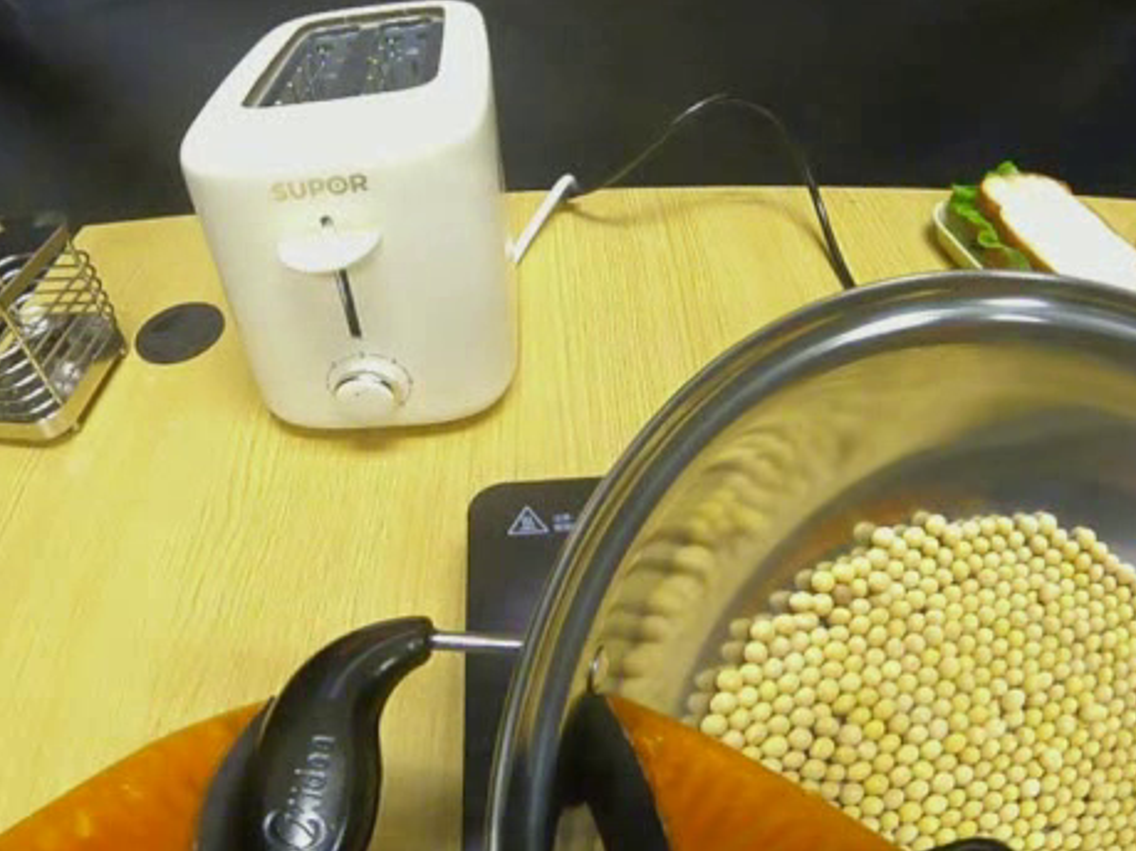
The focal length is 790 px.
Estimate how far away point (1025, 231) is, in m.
0.359
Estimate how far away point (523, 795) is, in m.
0.102
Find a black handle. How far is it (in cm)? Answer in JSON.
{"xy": [318, 735], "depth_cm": 11.2}
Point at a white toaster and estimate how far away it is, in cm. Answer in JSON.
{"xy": [337, 154], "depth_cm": 24.3}
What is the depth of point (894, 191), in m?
0.471
